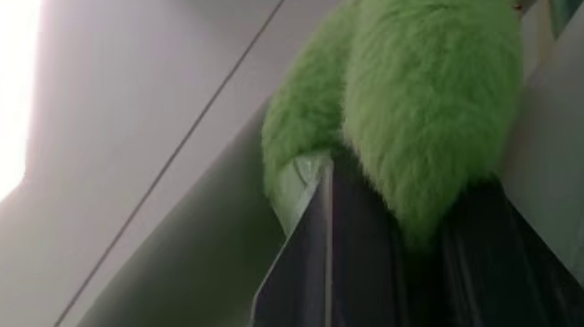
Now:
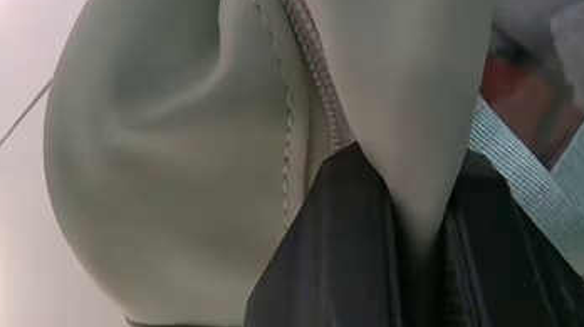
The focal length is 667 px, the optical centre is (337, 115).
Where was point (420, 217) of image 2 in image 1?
moved
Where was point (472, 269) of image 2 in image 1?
on the gripper
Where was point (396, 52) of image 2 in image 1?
out of view
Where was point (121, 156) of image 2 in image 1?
out of view
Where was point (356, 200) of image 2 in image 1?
on the gripper
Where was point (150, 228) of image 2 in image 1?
out of view
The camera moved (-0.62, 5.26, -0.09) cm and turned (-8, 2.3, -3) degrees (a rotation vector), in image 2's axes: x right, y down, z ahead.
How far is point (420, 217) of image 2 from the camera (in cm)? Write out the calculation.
Same point in image 1: it moved, so can't triangulate
Depth: about 7.5 cm
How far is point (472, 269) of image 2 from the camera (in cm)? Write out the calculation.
Same point in image 1: it moves with the camera, so can't triangulate
Depth: about 6.6 cm
